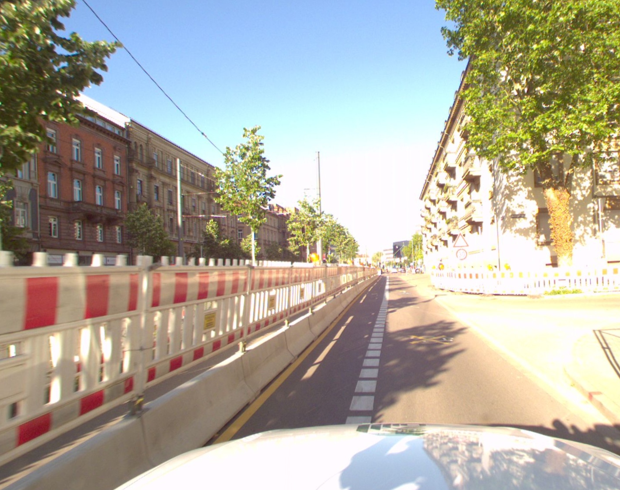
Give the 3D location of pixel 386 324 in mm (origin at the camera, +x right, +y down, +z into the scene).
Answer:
(2073, 2070, 10982)

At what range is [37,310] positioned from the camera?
2.38 meters

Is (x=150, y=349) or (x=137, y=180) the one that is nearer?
(x=150, y=349)

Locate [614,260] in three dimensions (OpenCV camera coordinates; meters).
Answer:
(16.64, 0.77, 20.61)

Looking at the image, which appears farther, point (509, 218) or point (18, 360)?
point (509, 218)

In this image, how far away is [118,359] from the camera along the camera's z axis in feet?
9.92

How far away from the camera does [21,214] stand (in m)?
39.3

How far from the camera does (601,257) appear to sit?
2072cm

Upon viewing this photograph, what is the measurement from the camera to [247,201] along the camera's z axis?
15.6m

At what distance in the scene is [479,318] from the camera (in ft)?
36.0

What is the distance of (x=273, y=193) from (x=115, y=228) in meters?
38.7

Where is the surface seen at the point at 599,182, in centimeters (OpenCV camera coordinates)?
(1583, -344, 2092)

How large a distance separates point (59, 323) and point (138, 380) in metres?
0.90

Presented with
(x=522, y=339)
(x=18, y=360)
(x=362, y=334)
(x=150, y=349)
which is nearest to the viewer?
(x=18, y=360)

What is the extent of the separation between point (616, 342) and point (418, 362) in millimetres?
3594

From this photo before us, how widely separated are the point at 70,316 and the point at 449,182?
148 ft

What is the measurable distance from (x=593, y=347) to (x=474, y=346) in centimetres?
203

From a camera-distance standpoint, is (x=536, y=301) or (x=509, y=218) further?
(x=509, y=218)

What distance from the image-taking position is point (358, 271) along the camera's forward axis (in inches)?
1011

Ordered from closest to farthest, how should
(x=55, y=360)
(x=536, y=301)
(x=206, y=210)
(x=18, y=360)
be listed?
1. (x=18, y=360)
2. (x=55, y=360)
3. (x=536, y=301)
4. (x=206, y=210)

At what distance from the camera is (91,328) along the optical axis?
9.12 feet

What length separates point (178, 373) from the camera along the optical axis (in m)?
3.83

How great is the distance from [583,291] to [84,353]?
652 inches
